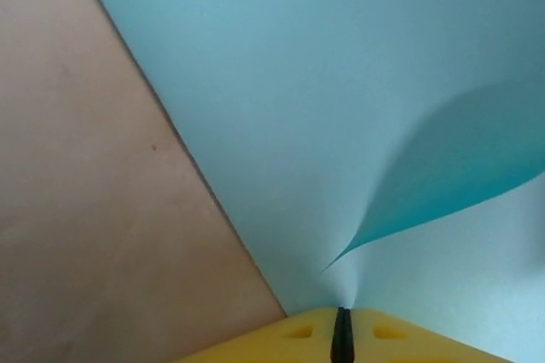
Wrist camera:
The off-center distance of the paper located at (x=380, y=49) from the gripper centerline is 0.3 inches to the right.
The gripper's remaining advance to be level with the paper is 0.7 inches.
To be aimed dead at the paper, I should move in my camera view up.
